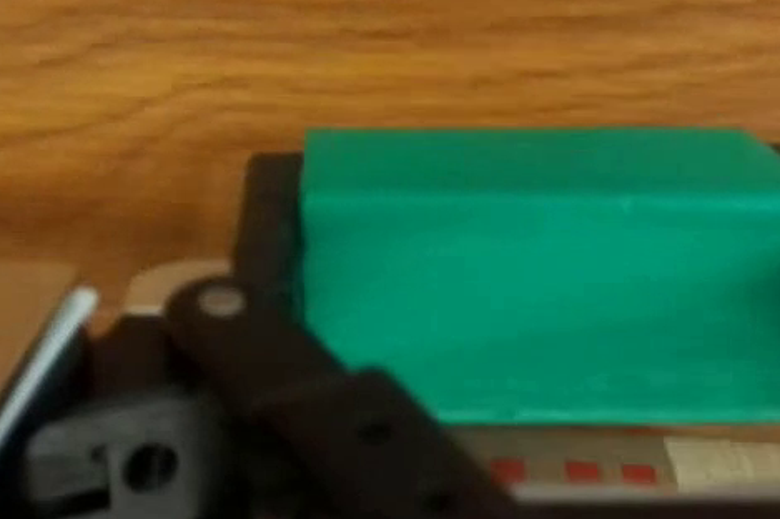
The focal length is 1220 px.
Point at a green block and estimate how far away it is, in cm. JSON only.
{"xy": [562, 300], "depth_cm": 14.7}
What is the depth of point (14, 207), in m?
0.223
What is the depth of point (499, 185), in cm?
14.9
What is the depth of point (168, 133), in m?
0.219
